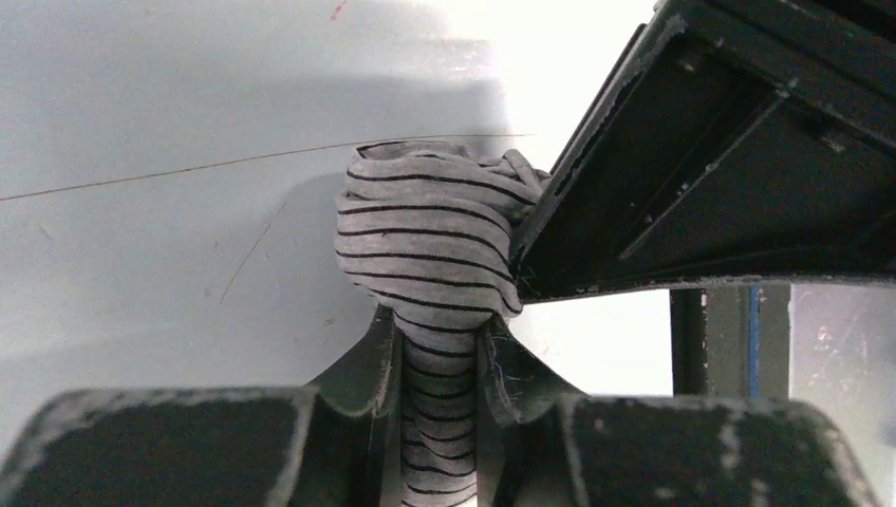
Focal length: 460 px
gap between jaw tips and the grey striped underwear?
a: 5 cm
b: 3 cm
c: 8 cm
a
